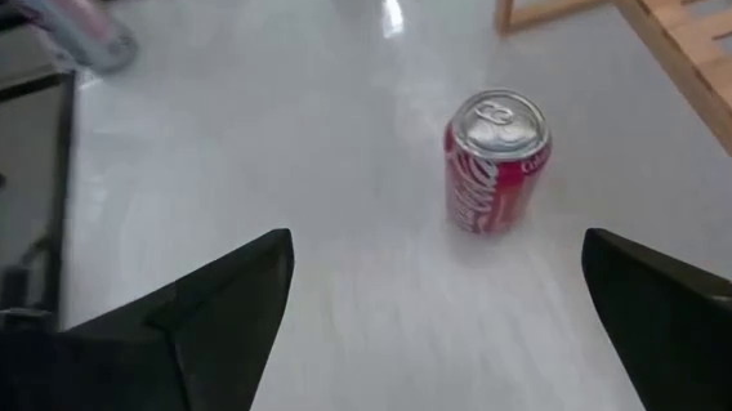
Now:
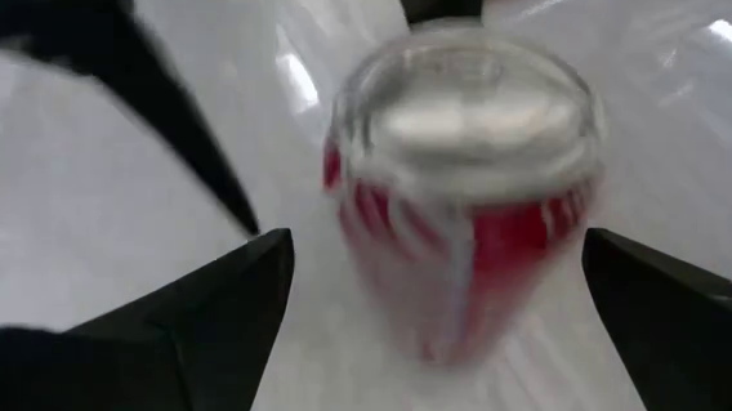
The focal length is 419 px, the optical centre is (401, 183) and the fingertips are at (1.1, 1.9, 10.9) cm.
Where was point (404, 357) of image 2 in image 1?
[462, 228]
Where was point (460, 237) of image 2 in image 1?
[493, 172]
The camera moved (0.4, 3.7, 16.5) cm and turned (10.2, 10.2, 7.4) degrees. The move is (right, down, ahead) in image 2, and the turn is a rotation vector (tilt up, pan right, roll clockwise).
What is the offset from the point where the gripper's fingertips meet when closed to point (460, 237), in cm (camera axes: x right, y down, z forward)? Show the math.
In image 1: (493, 172)
Lens distortion: too large to triangulate
Depth ≈ 10.3 cm
Right of the camera = (x - centre x) × depth / focal length = (460 - 401) × 10.3 / 419 = 1.5 cm
Down from the camera = (y - centre y) × depth / focal length = (237 - 183) × 10.3 / 419 = 1.3 cm
Offset = (right, down, depth) - fingertips = (1.5, 1.3, 10.3) - (1.1, 1.9, 10.9) = (0.4, -0.6, -0.6) cm
Between the fingers? yes
